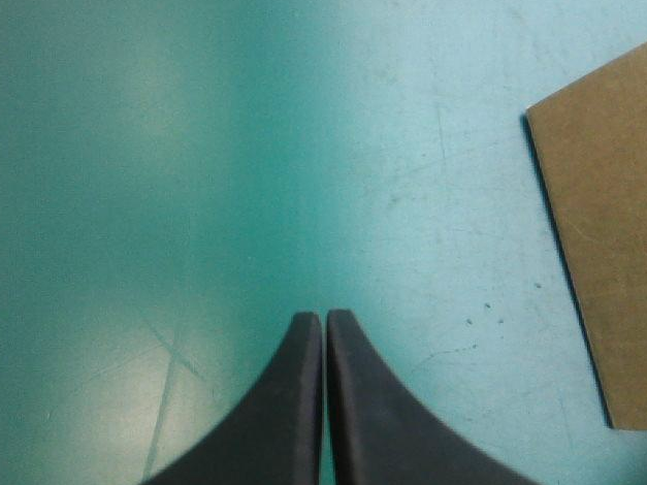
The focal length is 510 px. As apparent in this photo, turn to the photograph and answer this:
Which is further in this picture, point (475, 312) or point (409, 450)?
point (475, 312)

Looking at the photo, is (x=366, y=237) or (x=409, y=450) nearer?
(x=409, y=450)

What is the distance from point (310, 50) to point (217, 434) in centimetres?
29.4

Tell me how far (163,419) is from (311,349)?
228mm

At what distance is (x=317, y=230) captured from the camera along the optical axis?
0.997ft

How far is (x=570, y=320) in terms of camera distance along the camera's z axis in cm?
28.4

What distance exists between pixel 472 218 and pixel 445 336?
0.070 meters

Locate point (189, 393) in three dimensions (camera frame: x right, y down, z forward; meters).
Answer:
(-0.076, 0.085, 0.295)

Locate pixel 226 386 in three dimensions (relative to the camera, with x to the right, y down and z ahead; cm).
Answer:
(-5.5, 8.1, 29.3)

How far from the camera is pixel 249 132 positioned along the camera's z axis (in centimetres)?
31.9

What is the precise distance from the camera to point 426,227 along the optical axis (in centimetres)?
29.8

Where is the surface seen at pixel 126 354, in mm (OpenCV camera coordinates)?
(-115, 65, 302)

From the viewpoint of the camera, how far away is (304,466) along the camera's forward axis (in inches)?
2.50

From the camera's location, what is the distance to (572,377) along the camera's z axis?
27.9 cm

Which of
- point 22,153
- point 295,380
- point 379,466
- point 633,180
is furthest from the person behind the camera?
point 22,153

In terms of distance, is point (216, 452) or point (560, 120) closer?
point (216, 452)

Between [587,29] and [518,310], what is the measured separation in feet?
0.584

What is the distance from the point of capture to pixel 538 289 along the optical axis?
28.8cm

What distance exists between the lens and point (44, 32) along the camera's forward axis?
0.344 metres

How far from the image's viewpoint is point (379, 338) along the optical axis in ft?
0.952

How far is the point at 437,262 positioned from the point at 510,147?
82mm

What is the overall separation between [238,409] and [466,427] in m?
0.230

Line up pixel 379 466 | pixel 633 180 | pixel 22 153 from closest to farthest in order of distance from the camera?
pixel 379 466
pixel 633 180
pixel 22 153
